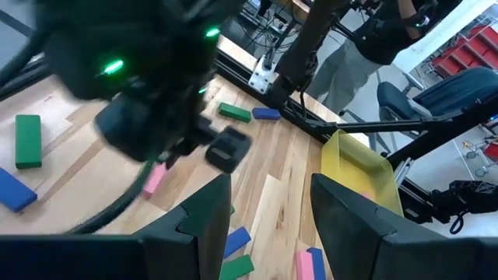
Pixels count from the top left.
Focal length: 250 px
If you walked around to the far side and faced the camera, would the pink block at pixel x=303, y=256 be on your right or left relative to the blue block at pixel x=18, y=197?
(A) left
(B) right
(A) left
A robot ignoring depth compares the image sizes of the blue block at pixel x=18, y=197 and the pink block at pixel x=303, y=256. Would it overestimate or underestimate the true size of the pink block at pixel x=303, y=256 relative to the blue block at pixel x=18, y=197?
(A) underestimate
(B) overestimate
(A) underestimate
Would turning the camera to the left make the green block at pixel x=28, y=123 drift toward the edge of the frame?
(A) yes
(B) no
(B) no
From the camera's view, which side of the green block at pixel x=28, y=123 faces away from the pink block at pixel x=303, y=256, right or left, so a sideways reach there won't hit the pink block at pixel x=303, y=256?
(A) right
(B) left
(B) left
